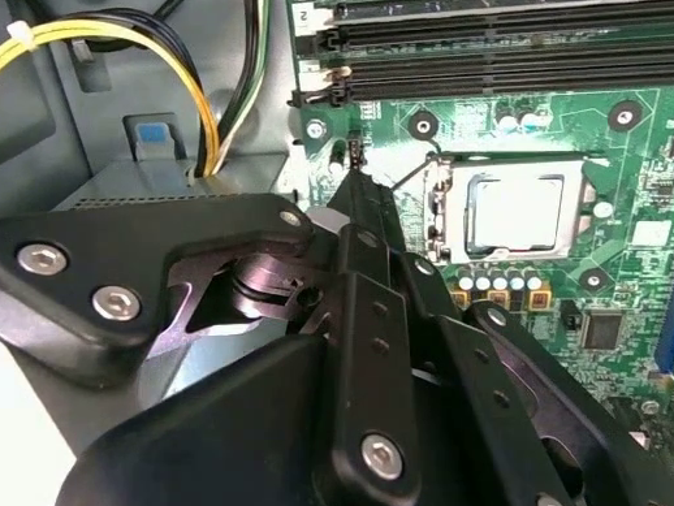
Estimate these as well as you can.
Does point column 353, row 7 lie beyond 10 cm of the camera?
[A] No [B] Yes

[B] Yes

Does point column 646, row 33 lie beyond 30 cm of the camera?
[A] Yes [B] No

[B] No

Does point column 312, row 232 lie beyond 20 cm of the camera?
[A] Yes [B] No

[B] No

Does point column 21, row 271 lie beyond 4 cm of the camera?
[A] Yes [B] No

[A] Yes

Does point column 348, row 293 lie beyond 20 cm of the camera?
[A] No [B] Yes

[A] No

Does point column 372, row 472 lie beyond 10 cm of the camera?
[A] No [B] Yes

[A] No

